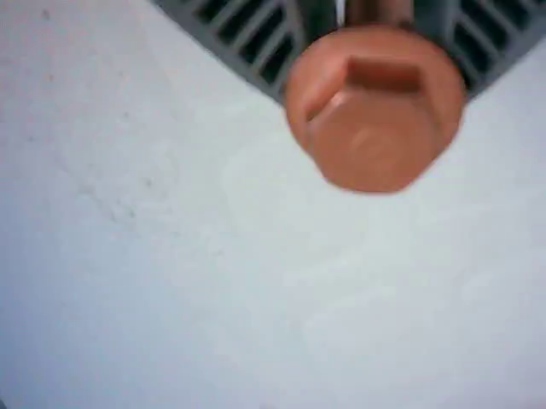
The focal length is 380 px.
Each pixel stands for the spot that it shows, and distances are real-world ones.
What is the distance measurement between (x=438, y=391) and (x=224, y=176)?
0.697 feet

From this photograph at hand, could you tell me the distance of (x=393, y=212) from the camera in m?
0.315

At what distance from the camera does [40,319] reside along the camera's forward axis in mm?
227

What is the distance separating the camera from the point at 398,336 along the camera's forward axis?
27.3cm

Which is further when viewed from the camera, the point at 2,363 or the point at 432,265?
the point at 432,265

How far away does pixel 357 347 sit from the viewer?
0.262 m

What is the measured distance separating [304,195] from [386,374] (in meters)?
0.139

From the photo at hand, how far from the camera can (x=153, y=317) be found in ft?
0.794

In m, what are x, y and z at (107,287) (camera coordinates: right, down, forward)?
(-0.104, 0.052, 0.243)

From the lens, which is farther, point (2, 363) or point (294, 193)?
point (294, 193)

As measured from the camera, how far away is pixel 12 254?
0.238 m

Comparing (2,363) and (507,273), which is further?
(507,273)

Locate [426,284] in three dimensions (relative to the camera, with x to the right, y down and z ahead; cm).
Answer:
(11.7, 6.1, 29.5)

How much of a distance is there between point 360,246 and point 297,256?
0.052m

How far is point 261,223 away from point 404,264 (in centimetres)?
11.5

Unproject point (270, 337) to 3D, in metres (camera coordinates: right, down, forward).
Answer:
(-0.001, 0.087, 0.253)

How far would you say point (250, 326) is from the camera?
0.253 m

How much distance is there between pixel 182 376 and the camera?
0.759 feet

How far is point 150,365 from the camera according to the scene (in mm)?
229

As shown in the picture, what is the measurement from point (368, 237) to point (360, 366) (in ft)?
0.310

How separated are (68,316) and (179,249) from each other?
0.249 feet
